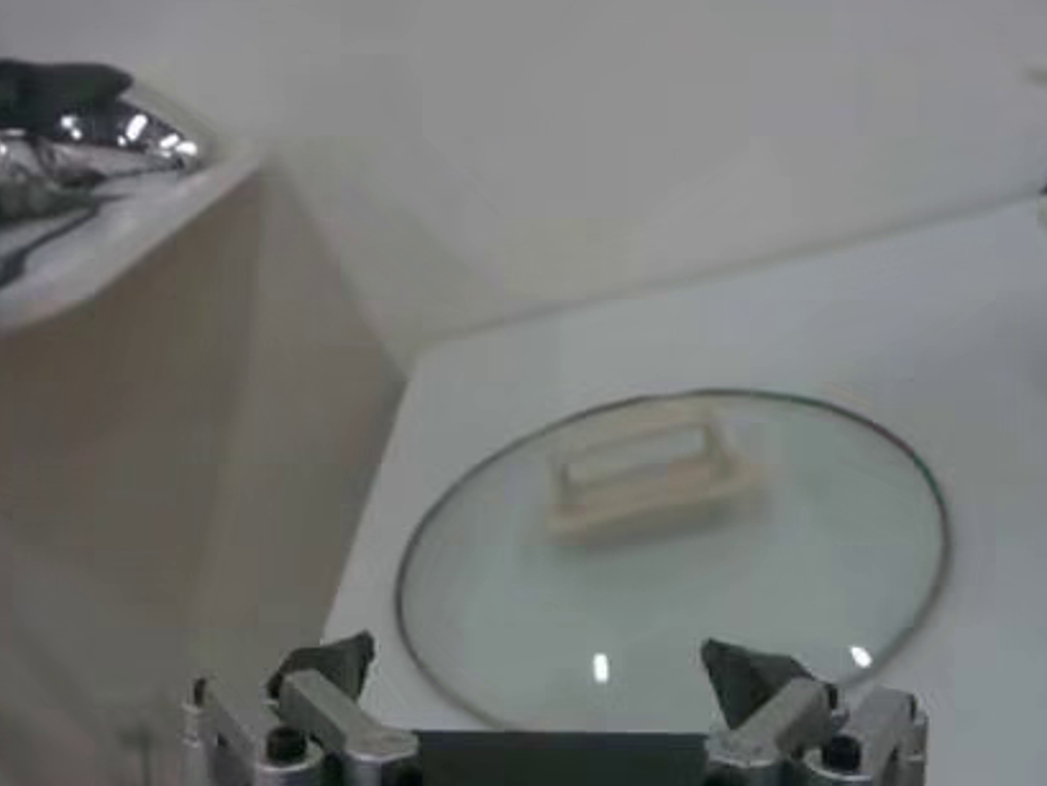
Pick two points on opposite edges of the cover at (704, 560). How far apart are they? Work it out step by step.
True size ≈ 28.0 cm
Opposite edges: (403, 560), (948, 560)
Size in pixels = 948 − 403 = 545 px
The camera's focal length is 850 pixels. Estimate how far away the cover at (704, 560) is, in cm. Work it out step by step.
Distance from the camera = focal length × true size / size in pixels = 850 × 28.0 / 545 = 43.7 cm
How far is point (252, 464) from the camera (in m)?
0.86
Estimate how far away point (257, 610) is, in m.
0.96
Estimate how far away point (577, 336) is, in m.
0.69
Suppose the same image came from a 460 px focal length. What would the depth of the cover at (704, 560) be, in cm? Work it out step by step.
Distance from the camera = focal length × true size / size in pixels = 460 × 28.0 / 545 = 23.6 cm
